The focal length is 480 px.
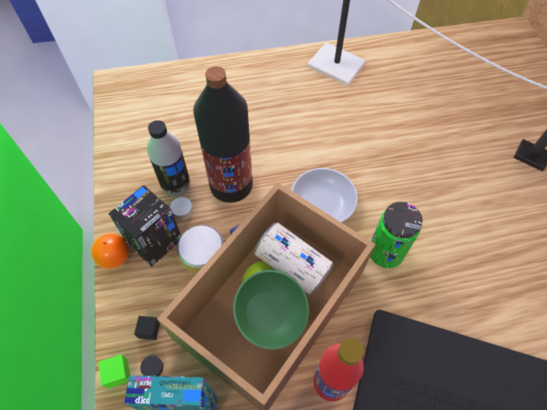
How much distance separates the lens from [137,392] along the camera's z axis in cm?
61.3

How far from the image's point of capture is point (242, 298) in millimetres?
766

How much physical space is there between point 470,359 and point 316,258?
311mm

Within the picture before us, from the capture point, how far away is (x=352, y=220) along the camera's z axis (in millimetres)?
935

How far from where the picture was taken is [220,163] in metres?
0.832

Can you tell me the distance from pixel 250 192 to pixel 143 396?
1.499ft

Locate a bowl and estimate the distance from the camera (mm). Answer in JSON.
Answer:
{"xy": [271, 310], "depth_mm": 784}

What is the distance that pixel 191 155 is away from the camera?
1.010 metres

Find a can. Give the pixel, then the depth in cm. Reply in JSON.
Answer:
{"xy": [293, 257], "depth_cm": 76.8}

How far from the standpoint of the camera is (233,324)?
833 millimetres

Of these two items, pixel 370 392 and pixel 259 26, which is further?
pixel 259 26

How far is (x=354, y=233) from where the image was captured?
0.788m

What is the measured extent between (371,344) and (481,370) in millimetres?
184

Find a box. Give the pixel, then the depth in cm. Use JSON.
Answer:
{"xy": [146, 225], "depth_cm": 79.2}

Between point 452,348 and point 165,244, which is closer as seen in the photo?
point 452,348

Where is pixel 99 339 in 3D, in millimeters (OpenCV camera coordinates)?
(-294, 228, 824)

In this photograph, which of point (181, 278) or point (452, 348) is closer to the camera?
point (452, 348)

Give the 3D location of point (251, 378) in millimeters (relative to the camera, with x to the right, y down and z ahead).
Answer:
(-35, 283, 790)

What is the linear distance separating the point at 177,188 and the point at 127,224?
0.546 feet

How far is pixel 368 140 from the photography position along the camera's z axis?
102.9cm
